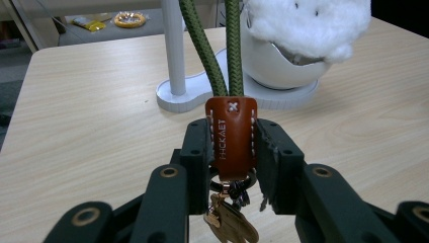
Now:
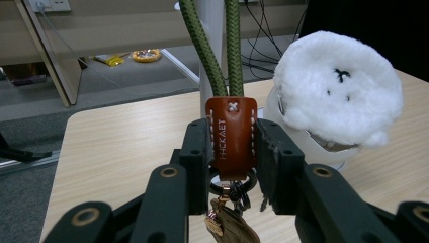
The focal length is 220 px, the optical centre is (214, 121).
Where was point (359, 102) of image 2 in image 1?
[327, 17]
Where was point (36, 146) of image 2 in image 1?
hidden
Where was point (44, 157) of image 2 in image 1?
hidden
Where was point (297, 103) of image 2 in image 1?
[263, 13]
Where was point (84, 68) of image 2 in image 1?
[62, 33]
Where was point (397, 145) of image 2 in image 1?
[367, 78]
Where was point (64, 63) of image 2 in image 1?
[38, 24]
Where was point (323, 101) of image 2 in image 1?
[290, 12]
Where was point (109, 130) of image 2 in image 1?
[78, 63]
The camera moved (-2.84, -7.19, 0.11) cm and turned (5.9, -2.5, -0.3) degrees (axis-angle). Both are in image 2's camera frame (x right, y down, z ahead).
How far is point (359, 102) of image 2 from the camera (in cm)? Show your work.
Same point in image 1: (327, 17)
Lens distortion: small
Corrected for the turn = (327, 17) rotated by (-5.9, 2.5, 0.3) degrees = (335, 42)
Parallax in y = 42 − 102 = -60 px
Pixels from centre = 42 − 121 = -79 px
Depth = (focal length × move down − pixels from centre × move ahead) ÷ parallax = (220 × (-7.19) − (-79) × 0.11) ÷ (-60) = (-1581.8 − (-8.69)) ÷ (-60) = -1573.11 ÷ (-60) = 26.2 cm
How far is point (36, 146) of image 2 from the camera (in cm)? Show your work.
Same point in image 1: hidden, so can't triangulate
Depth ≈ 115.1 cm
